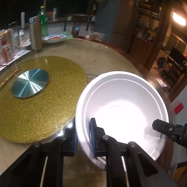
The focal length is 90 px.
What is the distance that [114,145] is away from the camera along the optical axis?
64 millimetres

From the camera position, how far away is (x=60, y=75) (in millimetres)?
236

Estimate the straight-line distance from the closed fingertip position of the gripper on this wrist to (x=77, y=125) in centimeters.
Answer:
4.3

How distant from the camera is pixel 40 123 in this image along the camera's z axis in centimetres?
13.9

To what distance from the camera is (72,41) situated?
0.524 meters

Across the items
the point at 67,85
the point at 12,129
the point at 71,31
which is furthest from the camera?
the point at 71,31

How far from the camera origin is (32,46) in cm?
32.8

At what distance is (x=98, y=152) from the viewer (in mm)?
60

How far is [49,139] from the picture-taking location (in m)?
0.140

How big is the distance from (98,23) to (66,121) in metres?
1.713

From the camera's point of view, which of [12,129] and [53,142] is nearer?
[53,142]

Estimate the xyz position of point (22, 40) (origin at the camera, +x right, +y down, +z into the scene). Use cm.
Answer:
(-60.3, -48.8, 48.0)

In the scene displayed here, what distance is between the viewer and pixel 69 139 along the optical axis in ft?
0.237

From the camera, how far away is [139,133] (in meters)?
0.133

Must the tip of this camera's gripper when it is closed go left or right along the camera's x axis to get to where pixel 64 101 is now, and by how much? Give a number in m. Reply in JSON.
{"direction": "left", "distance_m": 0.048}

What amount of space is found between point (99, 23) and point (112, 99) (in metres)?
1.632

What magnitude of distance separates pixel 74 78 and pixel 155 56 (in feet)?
6.797

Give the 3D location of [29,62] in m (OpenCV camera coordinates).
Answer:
(-0.245, -0.124, 0.261)

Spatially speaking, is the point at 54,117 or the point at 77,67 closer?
the point at 54,117

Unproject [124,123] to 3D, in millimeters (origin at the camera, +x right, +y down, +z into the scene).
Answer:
(56, 53, 145)

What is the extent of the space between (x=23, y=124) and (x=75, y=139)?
0.433ft

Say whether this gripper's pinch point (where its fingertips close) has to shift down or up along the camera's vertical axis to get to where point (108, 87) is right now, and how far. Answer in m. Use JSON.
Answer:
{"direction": "up", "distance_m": 0.050}

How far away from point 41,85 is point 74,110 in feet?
0.355

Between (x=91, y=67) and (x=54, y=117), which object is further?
(x=91, y=67)

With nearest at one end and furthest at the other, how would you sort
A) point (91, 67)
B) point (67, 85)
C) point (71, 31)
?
point (67, 85)
point (91, 67)
point (71, 31)

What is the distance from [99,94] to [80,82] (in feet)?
0.357

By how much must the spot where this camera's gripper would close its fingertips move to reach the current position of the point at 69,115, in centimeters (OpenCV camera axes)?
(-3.4, 0.2, 3.6)
